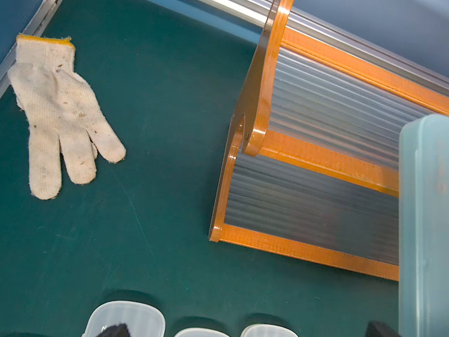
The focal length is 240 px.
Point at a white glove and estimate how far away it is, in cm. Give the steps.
Location: (56, 99)
Opposite edges: (16, 46), (84, 183)
Apparent span = √((84 − 16)² + (183 − 46)²) = 153 px
Real span ≈ 19.2 cm
Depth = focal length × real span / apparent span = 240 × 19.2 / 153 = 30.1 cm
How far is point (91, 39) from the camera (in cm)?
35.7
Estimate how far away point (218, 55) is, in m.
0.415
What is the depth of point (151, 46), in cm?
38.3
